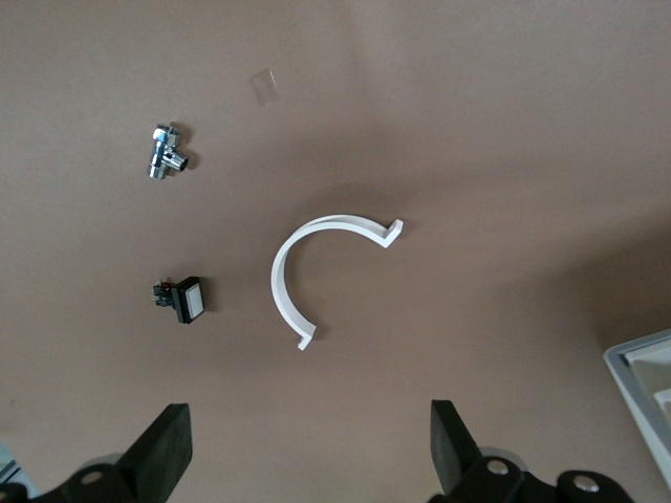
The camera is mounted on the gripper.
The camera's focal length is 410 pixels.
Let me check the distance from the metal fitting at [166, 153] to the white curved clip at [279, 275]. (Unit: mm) 179 millimeters.
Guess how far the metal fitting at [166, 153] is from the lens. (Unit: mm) 430 millimeters.
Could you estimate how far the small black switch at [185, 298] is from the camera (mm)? 485 millimeters.
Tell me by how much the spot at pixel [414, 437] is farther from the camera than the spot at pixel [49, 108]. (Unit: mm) 99 millimeters.
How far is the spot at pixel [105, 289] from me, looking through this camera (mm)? 538 millimeters.
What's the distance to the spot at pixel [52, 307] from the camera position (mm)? 569 millimeters.
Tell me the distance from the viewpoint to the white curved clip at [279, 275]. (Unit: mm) 470 millimeters.
